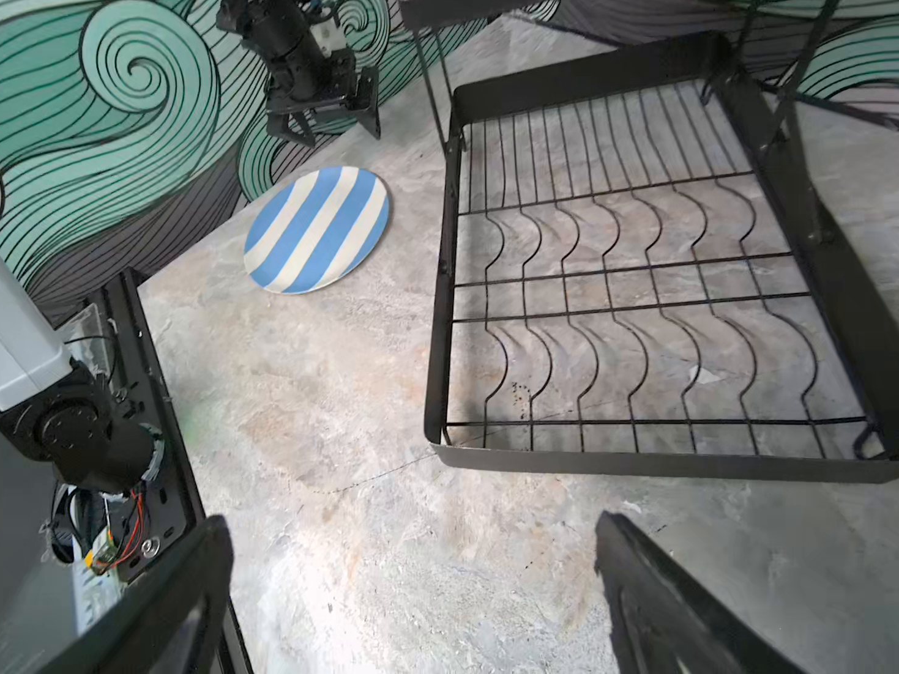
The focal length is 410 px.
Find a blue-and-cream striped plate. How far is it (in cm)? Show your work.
Pixel: (319, 226)
Endpoints: (260, 286), (373, 173)
Apparent size = √((373 - 260)² + (286 - 173)²) = 160 px
Real size ≈ 20.4 cm
Distance = focal length · real size / apparent size = 410 · 20.4 / 160 = 52.3 cm
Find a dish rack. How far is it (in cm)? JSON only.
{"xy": [666, 328], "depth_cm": 33.5}
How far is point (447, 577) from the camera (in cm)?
30.0
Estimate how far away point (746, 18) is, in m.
0.446
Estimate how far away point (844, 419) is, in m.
0.271
